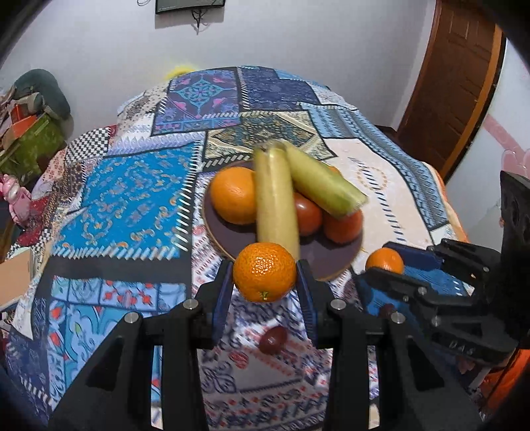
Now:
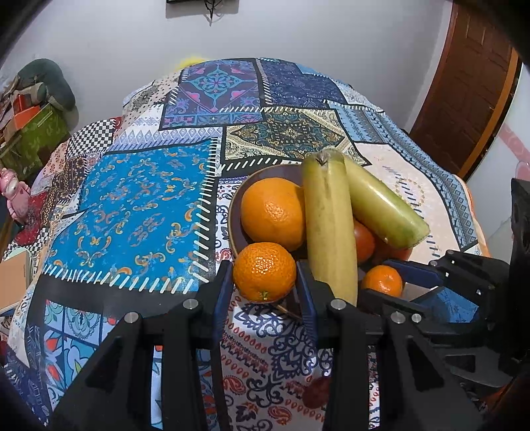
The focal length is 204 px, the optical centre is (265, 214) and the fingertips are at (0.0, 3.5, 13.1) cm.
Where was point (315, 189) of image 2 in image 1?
[259, 171]
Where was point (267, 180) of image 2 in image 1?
[231, 169]
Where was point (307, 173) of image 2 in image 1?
[255, 160]
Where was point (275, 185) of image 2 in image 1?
[236, 172]
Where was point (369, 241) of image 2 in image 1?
[315, 213]
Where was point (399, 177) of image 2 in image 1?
[363, 166]
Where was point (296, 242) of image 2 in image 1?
[250, 213]
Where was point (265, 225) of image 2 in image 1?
[226, 201]
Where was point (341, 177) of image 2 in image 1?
[280, 160]
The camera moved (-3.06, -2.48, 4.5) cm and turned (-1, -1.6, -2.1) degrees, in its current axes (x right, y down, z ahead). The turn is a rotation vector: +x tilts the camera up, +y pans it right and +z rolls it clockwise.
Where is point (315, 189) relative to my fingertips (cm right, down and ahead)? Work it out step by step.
In image 1: (259, 171)
Lens distortion: small
Without the rotation = (259, 171) rotated by (1, 1.6, 2.1) degrees = (266, 167)
Parallax in x = 266 - 315 = -49 px
Pixels from centre = 266 - 265 = 1 px
Depth = (focal length * move right - pixels from centre * move ahead) / parallax = (204 * (-3.06) - 1 * 4.5) / (-49) = (-624.24 - 4.5) / (-49) = -628.74 / (-49) = 12.8 cm
Right of the camera = (x - centre x) * depth / focal length = (315 - 265) * 12.8 / 204 = 3.1 cm
Down from the camera = (y - centre y) * depth / focal length = (189 - 214) * 12.8 / 204 = -1.6 cm
Offset = (right, down, depth) - fingertips = (3.1, -1.6, 12.8) - (0.0, 3.5, 13.1) = (3.1, -5.1, -0.3) cm
Between the fingers? no
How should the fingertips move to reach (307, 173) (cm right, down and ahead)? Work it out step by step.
In image 1: (255, 160)
Lens distortion: small
Without the rotation = (255, 160) rotated by (1, 1.6, 2.1) degrees = (263, 156)
Parallax in x = 263 - 307 = -44 px
Pixels from centre = 263 - 265 = -2 px
Depth = (focal length * move right - pixels from centre * move ahead) / parallax = (204 * (-3.06) - (-2) * 4.5) / (-44) = (-624.24 - (-9)) / (-44) = -615.24 / (-44) = 14.0 cm
Right of the camera = (x - centre x) * depth / focal length = (307 - 265) * 14.0 / 204 = 2.9 cm
Down from the camera = (y - centre y) * depth / focal length = (173 - 214) * 14.0 / 204 = -2.8 cm
Offset = (right, down, depth) - fingertips = (2.9, -2.8, 14.0) - (0.0, 3.5, 13.1) = (2.9, -6.3, 0.9) cm
Between the fingers? no
